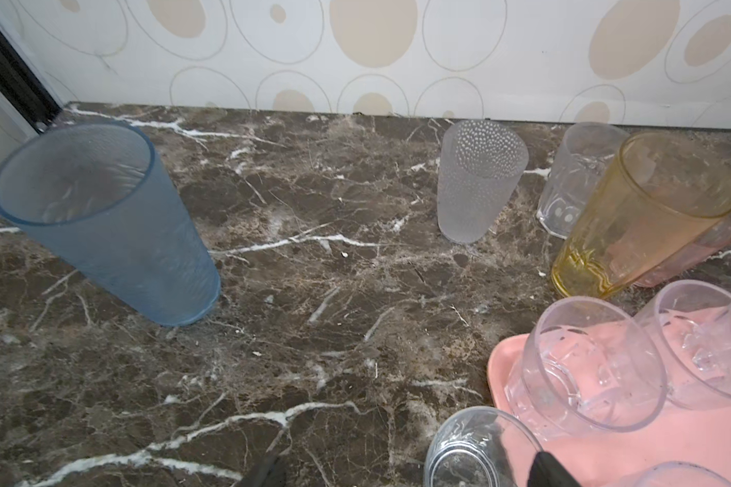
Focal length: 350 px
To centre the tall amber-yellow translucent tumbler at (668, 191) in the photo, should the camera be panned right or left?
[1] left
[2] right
2
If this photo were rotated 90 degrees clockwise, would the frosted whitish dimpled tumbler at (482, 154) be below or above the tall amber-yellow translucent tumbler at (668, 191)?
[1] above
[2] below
1
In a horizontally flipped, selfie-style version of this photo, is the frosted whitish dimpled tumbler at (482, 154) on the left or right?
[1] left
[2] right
1
